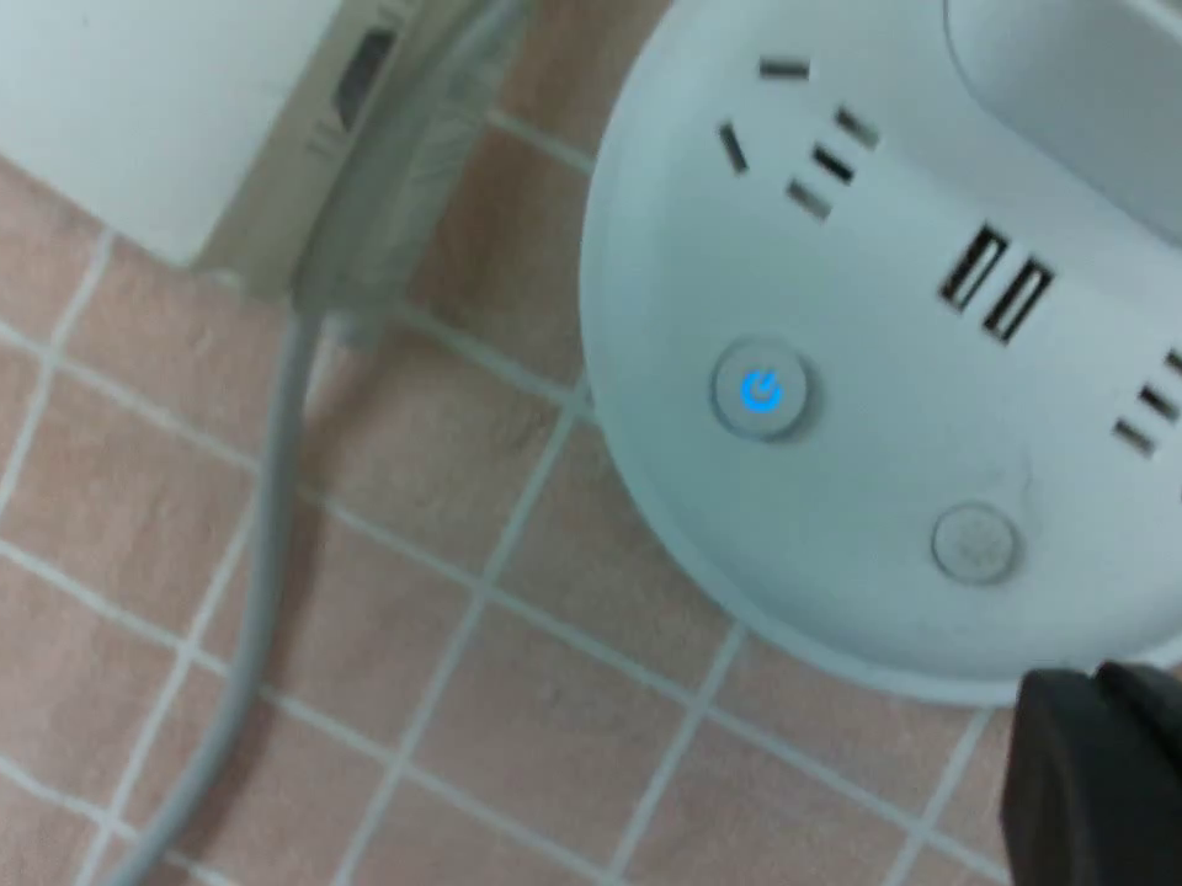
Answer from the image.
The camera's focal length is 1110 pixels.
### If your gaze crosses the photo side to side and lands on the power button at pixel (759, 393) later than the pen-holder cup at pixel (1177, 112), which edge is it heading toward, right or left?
left

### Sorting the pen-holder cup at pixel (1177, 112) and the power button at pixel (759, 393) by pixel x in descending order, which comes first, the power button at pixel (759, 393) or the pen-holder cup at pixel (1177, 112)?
the pen-holder cup

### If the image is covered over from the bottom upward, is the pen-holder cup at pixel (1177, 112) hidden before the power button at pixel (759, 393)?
no

